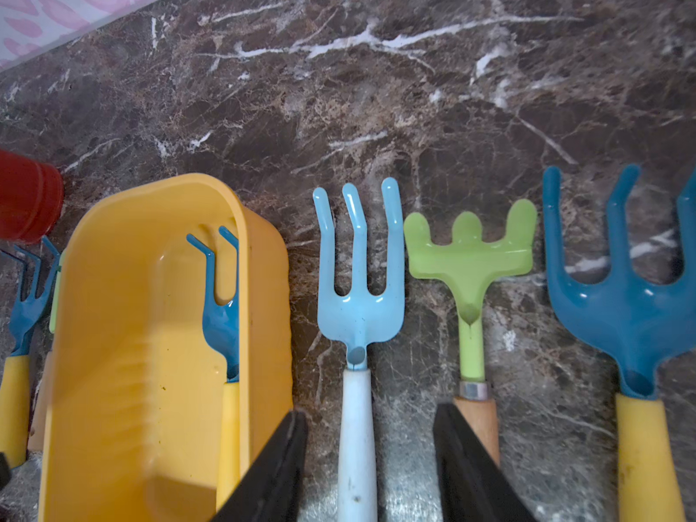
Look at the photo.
> The gripper tips — how far from the green rake at (470, 262)?
12.0 cm
> How far must the end effector move forward until its tips are level with the blue rake at (630, 307)?
6.7 cm
> Is the blue rake at (630, 307) sitting left or right of the fingertips?
right
> Along the approach vector, what's the offset from the TCP to the light-blue rake at (356, 289)?
11.1 cm
> How big is the sideways gap from the hand to the light-blue rake at (356, 289), and which way?
left by 0.5 cm
